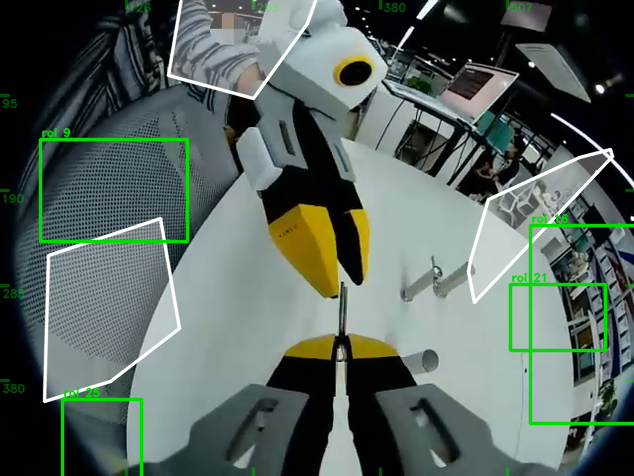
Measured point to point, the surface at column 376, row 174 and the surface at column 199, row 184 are 32.1 cm apart.
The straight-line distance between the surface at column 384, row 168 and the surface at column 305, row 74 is 36.4 cm.
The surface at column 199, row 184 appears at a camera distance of 22.4 cm.
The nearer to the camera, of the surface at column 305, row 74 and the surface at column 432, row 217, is the surface at column 305, row 74.
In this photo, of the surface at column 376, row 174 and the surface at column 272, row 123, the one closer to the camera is the surface at column 272, row 123.
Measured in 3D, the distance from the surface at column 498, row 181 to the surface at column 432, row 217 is 208.0 cm.
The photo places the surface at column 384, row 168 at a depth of 42.8 cm.
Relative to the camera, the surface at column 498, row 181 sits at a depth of 159.6 cm.
